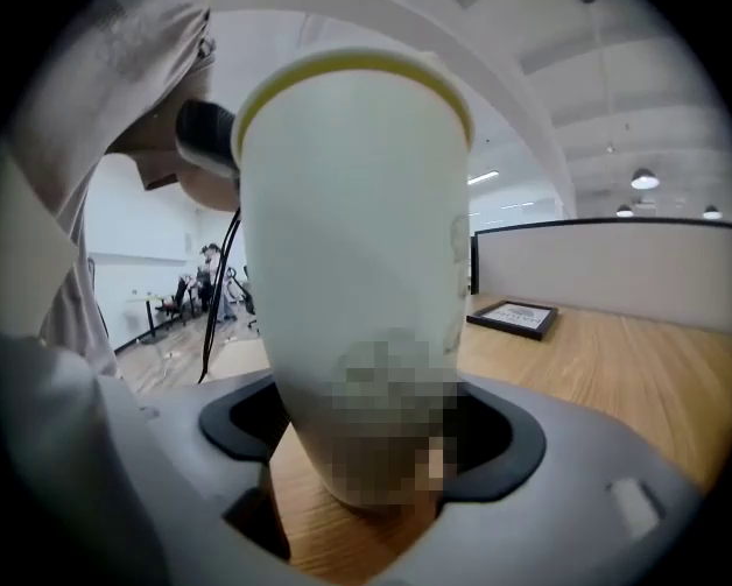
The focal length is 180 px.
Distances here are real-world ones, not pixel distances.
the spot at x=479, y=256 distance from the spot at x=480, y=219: 531.1 centimetres
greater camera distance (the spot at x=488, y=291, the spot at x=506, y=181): The spot at x=506, y=181
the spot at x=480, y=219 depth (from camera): 448.5 centimetres
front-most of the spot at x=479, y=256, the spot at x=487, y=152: The spot at x=479, y=256
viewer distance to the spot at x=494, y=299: 49.9 centimetres
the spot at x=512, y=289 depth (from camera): 51.2 centimetres
